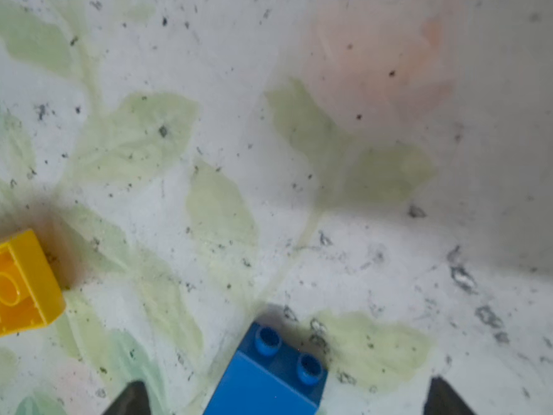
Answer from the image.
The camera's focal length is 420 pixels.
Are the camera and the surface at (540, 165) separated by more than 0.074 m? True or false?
true
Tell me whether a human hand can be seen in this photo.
No, there's no hand.
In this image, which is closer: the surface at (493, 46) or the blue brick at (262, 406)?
The surface at (493, 46) is nearer.
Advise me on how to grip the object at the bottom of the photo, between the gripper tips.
Pinch it by two opposite flat sides.
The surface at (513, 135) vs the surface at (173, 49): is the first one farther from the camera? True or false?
false
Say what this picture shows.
A blue toy brick and part of a yellow one lie on a worn, pale surface with a faded flower and leaf pattern, with dark gripper tips at the bottom edge.
